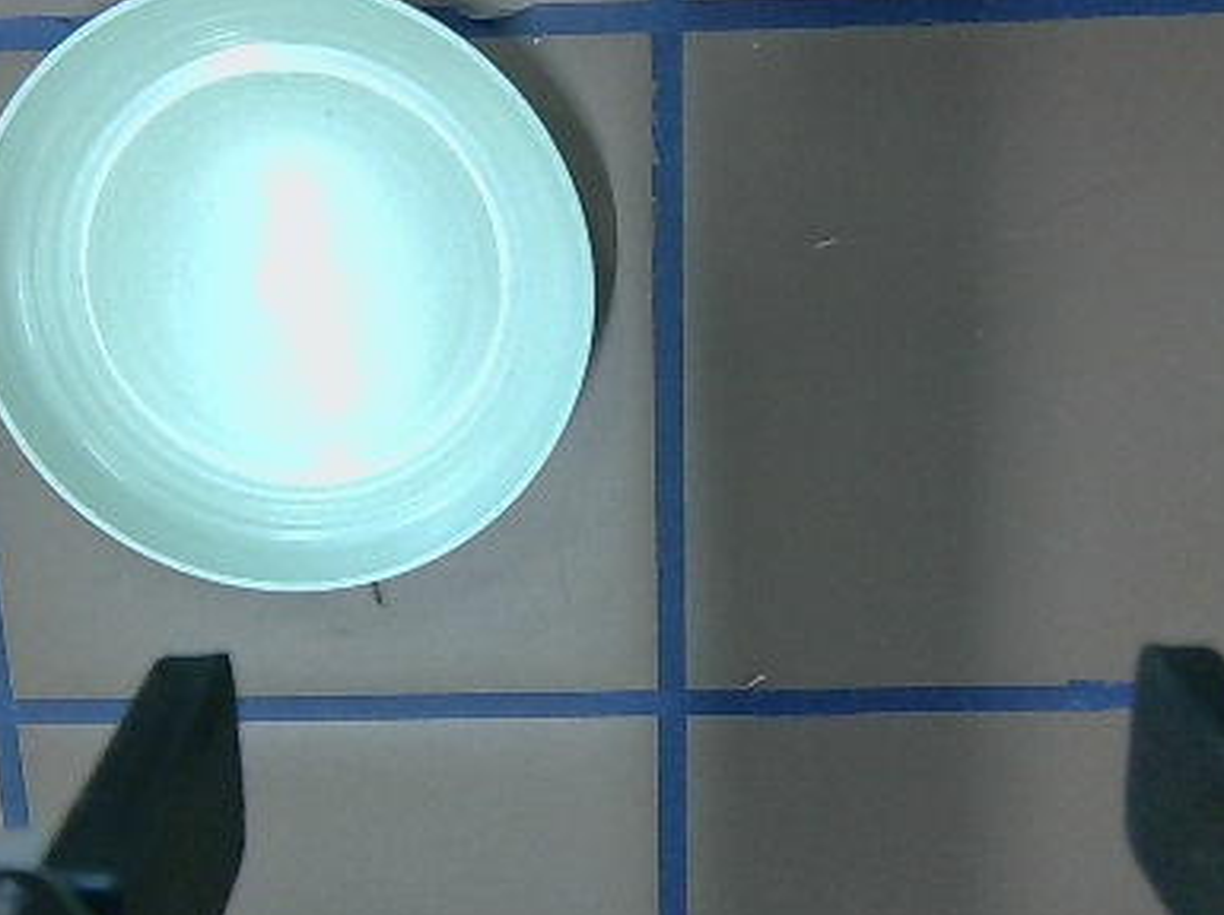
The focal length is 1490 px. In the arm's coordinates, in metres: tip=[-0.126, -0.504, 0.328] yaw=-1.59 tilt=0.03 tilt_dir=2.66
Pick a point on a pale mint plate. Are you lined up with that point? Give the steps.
Pale mint plate: pixel (278, 258)
Going straight down, the gripper lands at: (646, 209)
Error right in the picture ~ -0.118 m
Error up in the picture ~ -0.013 m
Picture right, in the arm's axes = (cos(yaw), sin(yaw)) = (cos(-1.59), sin(-1.59)) = (-0.019, -1.000)
Picture up, in the arm's axes = (-sin(yaw), cos(yaw)) = (1.000, -0.019)
Move = error right * picture right + error up * picture up = -0.118 * (-0.019, -1.000) + (-0.013) * (1.000, -0.019) = (-0.011, 0.118) m
New position = tip + move = (-0.126, -0.504) + (-0.011, 0.118) = (-0.137, -0.386) m
Length of the move = sqrt((-0.011)**2 + 0.118**2) = 0.119 m
Lined up (within 0.02 m)? 0.119 >= 0.02, so no
